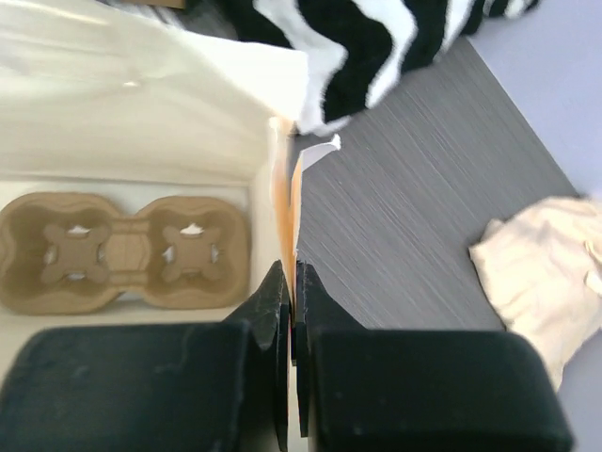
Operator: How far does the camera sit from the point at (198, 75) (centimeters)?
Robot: approximately 12.4 centimeters
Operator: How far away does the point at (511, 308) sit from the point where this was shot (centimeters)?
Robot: approximately 51.4 centimeters
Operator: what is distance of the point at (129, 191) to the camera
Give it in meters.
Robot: approximately 0.203 meters
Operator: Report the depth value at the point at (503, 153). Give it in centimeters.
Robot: approximately 56.7 centimeters
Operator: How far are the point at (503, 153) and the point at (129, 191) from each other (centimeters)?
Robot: approximately 55.5 centimeters
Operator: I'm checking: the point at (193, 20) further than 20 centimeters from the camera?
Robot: yes
